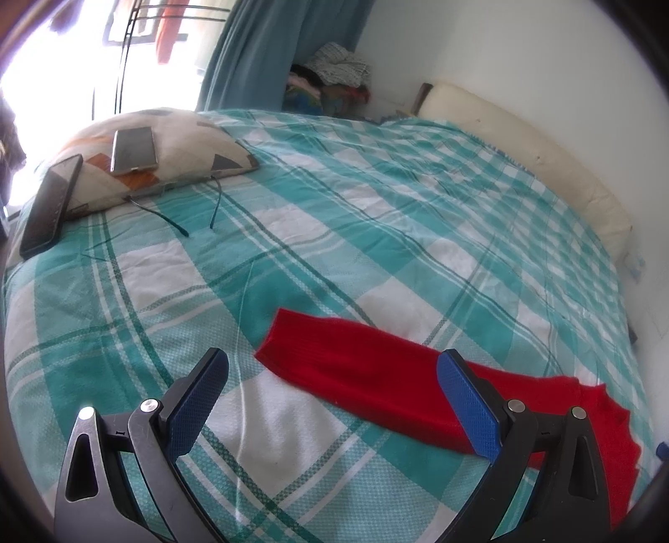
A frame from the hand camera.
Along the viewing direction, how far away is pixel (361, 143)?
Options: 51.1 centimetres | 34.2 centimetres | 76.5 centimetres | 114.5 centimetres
76.5 centimetres
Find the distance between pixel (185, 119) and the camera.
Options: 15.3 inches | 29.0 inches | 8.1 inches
15.3 inches
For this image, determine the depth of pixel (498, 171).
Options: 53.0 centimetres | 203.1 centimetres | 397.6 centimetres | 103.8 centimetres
103.8 centimetres
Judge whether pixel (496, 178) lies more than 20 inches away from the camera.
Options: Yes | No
Yes
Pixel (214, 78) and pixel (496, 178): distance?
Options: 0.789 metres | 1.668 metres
1.668 metres
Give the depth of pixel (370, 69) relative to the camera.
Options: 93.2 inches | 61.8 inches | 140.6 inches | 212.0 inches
61.8 inches
